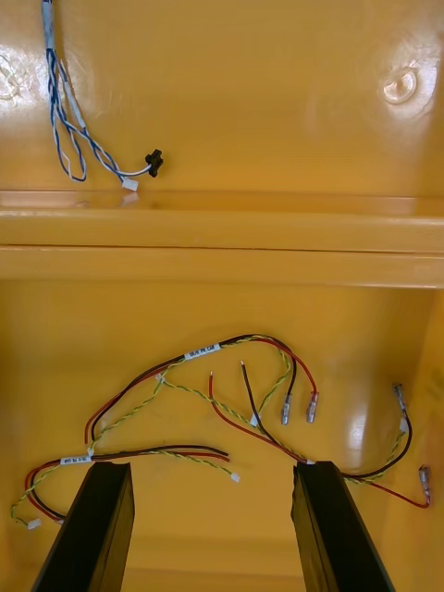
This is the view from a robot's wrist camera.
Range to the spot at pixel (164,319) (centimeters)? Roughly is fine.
23 cm

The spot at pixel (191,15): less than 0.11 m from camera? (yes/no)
no

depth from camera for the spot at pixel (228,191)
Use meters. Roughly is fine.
0.21 m

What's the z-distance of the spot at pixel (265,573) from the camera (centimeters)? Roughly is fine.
30 cm

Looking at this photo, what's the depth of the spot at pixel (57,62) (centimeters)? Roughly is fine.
18 cm

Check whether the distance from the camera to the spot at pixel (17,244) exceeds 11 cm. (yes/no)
yes

